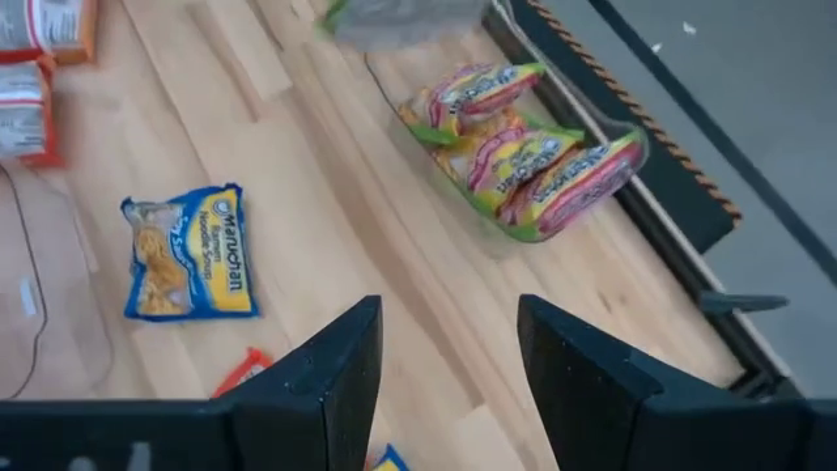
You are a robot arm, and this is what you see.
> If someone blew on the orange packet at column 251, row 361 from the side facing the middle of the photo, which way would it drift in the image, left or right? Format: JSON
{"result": "left"}
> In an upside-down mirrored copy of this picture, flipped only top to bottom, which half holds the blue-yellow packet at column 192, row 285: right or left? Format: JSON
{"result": "left"}
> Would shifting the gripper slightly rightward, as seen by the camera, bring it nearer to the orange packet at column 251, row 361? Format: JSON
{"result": "no"}
